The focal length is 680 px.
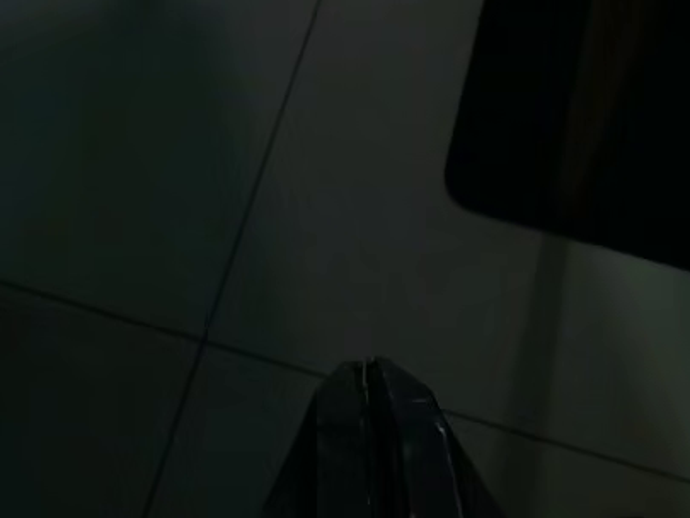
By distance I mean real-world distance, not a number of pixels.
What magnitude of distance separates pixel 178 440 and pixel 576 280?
485 mm

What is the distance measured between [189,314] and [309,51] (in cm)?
37.4

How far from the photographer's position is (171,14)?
2.886 ft

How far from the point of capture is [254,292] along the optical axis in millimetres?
756

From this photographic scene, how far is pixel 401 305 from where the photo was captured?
767 millimetres

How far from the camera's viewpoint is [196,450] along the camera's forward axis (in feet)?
2.252

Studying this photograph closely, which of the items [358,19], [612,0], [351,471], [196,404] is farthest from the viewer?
[358,19]

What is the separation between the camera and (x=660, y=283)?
0.810 meters

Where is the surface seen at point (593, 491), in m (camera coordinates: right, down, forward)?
(0.264, 0.247, 0.713)

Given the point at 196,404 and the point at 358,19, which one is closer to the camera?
the point at 196,404

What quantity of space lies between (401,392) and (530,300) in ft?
2.373

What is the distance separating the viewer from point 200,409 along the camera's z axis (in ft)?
2.305

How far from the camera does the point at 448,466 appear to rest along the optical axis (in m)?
0.081

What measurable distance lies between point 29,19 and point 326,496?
37.01 inches

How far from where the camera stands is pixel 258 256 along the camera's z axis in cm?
77.2

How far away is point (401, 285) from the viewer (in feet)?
2.544

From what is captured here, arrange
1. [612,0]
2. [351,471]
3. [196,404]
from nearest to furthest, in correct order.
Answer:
[351,471] < [612,0] < [196,404]

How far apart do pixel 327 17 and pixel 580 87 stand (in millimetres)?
380

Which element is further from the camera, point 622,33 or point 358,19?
point 358,19

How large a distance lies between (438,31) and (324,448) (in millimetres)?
895

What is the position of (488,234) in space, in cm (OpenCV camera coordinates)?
(16.7, -2.8, 81.0)

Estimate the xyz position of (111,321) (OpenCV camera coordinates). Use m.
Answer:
(-0.256, 0.068, 0.727)
